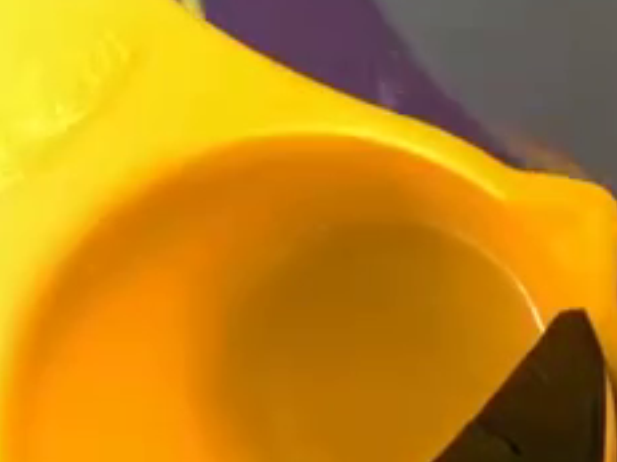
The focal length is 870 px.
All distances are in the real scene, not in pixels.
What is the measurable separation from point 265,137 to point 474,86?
92 mm

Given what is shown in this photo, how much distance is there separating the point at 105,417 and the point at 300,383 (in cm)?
2.6

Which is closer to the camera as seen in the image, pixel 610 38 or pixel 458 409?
pixel 458 409

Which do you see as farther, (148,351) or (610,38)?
(610,38)

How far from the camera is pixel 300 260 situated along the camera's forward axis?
0.130m

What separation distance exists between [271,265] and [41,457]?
3.7 centimetres

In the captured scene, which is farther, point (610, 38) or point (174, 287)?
point (610, 38)

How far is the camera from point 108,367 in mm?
126

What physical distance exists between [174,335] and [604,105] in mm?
108

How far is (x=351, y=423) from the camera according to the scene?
5.14 inches

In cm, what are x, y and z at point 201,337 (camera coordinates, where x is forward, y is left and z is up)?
(13.1, 1.4, -1.5)

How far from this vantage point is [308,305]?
0.132 m

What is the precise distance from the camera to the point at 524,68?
0.190 metres

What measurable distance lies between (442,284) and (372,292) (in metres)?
0.010

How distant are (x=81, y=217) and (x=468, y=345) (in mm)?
54

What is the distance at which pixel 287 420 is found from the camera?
0.132 meters

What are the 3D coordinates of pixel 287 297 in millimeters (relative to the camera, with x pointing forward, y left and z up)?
(132, 2, -10)

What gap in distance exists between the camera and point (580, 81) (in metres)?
0.186

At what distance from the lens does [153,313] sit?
5.02 inches

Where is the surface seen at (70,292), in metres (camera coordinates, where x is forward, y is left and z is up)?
(0.122, 0.029, -0.008)

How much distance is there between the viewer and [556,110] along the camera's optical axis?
0.187 metres
